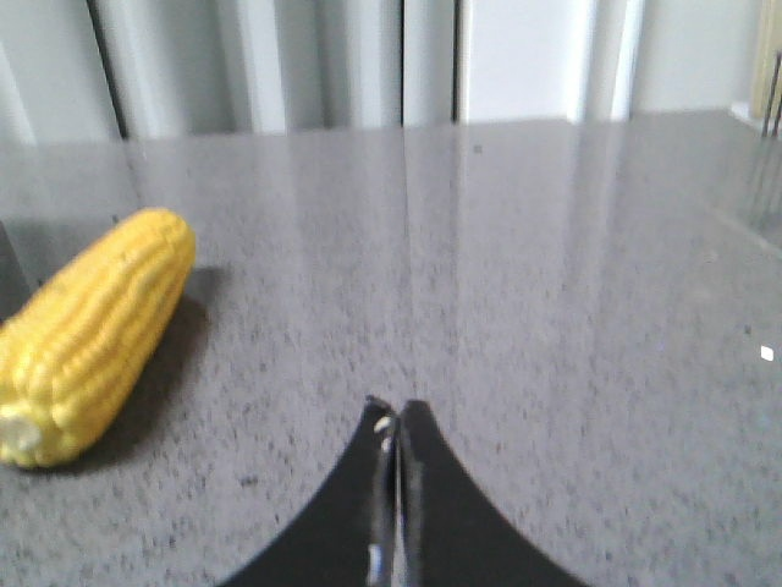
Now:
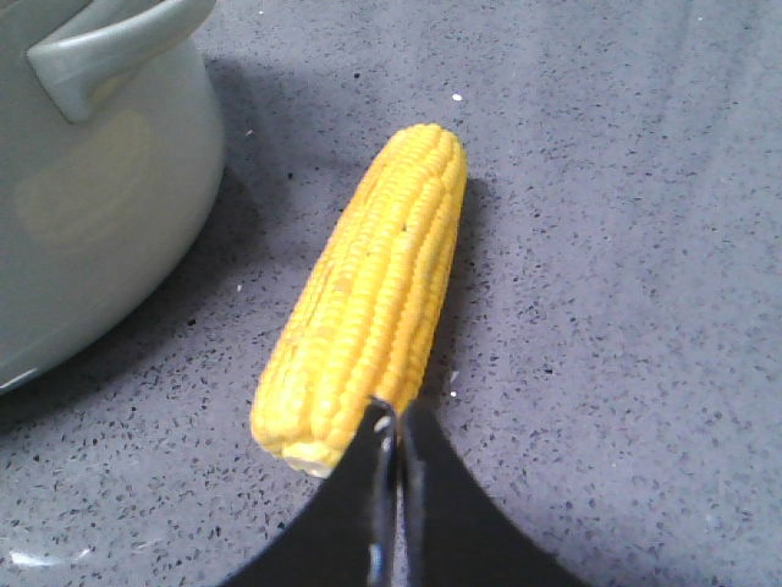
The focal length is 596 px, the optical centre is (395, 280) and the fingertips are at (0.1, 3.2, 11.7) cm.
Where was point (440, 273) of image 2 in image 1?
[157, 296]
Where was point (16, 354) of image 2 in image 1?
out of view
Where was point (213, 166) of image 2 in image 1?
out of view
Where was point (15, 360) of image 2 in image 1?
out of view
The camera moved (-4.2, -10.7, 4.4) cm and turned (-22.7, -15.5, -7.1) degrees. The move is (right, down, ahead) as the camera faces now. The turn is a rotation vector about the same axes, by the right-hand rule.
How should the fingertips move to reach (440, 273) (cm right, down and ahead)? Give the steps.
Same point in image 1: (157, 296)
Lens distortion: small
Corrected for the turn = (157, 296) rotated by (22.7, 15.5, 7.1) degrees = (335, 35)
Shift in y = 35 − 273 = -238 px
Pixels from centre = 35 − 280 = -245 px
Depth = (focal length × move down − pixels from centre × move ahead) ÷ shift = (596 × (-10.7) − (-245) × 4.4) ÷ (-238) = (-6377.2 − (-1078)) ÷ (-238) = -5299.2 ÷ (-238) = 22.3 cm
Right of the camera = (x − centre x) × depth ÷ focal length = (440 − 395) × 22.3 ÷ 596 = 1.7 cm
Down from the camera = (y − centre y) × depth ÷ focal length = (273 − 280) × 22.3 ÷ 596 = -0.3 cm
From the fingertips = (right, down, depth) − fingertips = (1.7, -0.3, 22.3) − (0.1, 3.2, 11.7) = (1.6, -3.5, 10.6) cm
Would the fingertips close on that exact spot? no
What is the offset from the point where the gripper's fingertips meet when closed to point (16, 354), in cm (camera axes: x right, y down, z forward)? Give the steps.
Same point in image 1: out of view, so can't triangulate
Depth ≈ 20.5 cm
Right of the camera = (x − centre x) × depth ÷ focal length = (16 − 395) × 20.5 ÷ 596 = -13.0 cm
Down from the camera = (y − centre y) × depth ÷ focal length = (354 − 280) × 20.5 ÷ 596 = 2.5 cm
From the fingertips = (right, down, depth) − fingertips = (-13.0, 2.5, 20.5) − (0.1, 3.2, 11.7) = (-13.1, -0.7, 8.8) cm
Would the fingertips close on that exact spot? no
